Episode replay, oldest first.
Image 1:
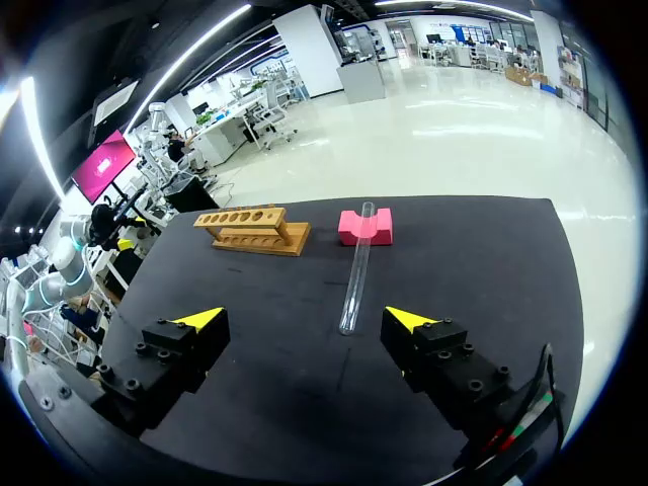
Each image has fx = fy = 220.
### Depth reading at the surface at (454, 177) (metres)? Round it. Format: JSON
{"estimate_m": 1.37}

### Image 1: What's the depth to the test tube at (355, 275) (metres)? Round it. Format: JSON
{"estimate_m": 0.30}

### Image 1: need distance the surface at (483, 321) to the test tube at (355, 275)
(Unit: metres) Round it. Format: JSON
{"estimate_m": 0.20}

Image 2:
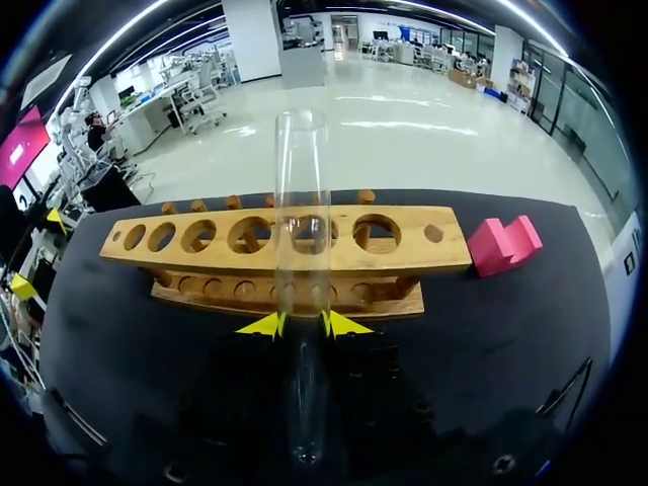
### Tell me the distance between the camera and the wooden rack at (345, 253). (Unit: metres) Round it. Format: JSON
{"estimate_m": 0.08}

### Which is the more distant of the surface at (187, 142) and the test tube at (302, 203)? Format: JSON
{"estimate": "surface at (187, 142)"}

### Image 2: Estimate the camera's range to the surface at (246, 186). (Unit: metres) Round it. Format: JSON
{"estimate_m": 1.49}

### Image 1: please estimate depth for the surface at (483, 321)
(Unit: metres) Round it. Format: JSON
{"estimate_m": 0.18}

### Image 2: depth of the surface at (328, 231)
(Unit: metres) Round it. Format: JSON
{"estimate_m": 0.09}

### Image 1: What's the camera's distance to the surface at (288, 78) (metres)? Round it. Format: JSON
{"estimate_m": 4.22}

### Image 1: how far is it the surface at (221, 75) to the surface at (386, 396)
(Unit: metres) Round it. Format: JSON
{"estimate_m": 7.71}

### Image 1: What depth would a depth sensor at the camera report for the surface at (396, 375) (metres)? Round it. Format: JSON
{"estimate_m": 0.19}

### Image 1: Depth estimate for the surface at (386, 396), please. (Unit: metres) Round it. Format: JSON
{"estimate_m": 0.18}

